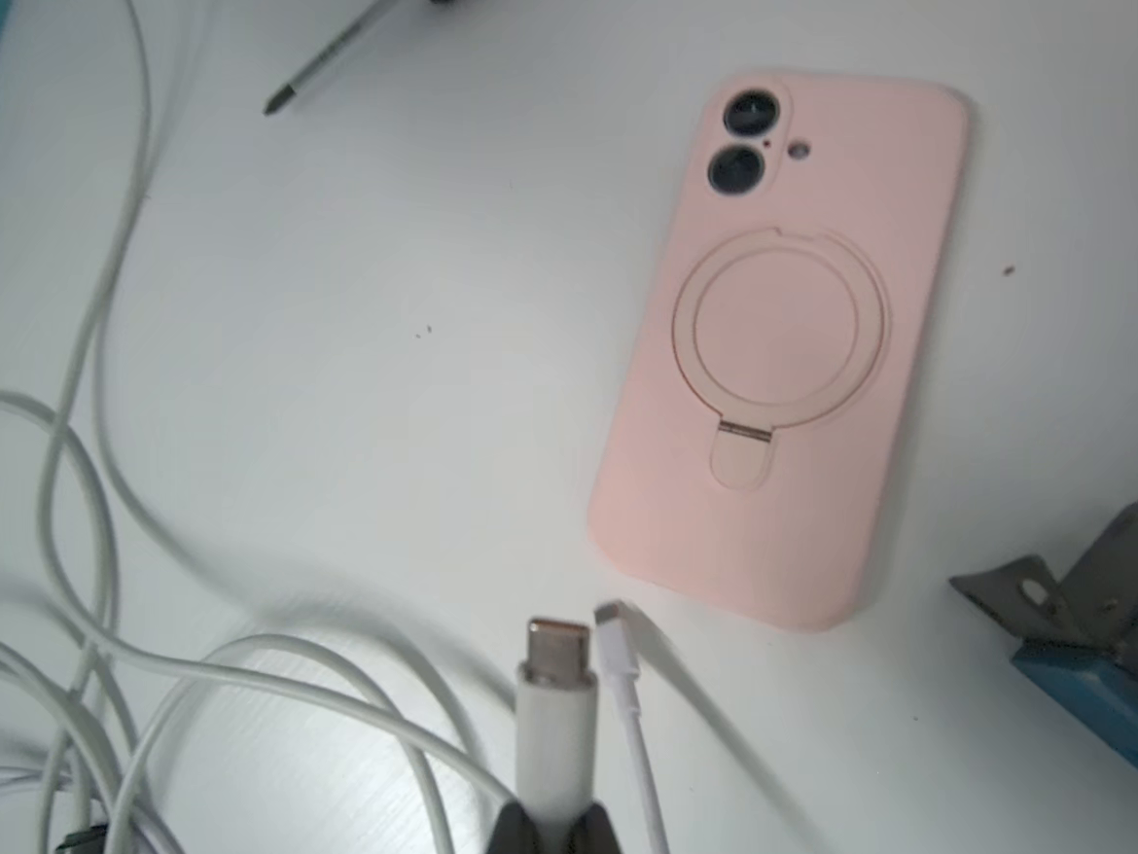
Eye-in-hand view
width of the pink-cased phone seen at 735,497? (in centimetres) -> around 7.6cm
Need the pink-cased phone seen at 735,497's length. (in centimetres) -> around 15.4cm
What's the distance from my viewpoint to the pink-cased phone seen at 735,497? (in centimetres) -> around 18.5cm
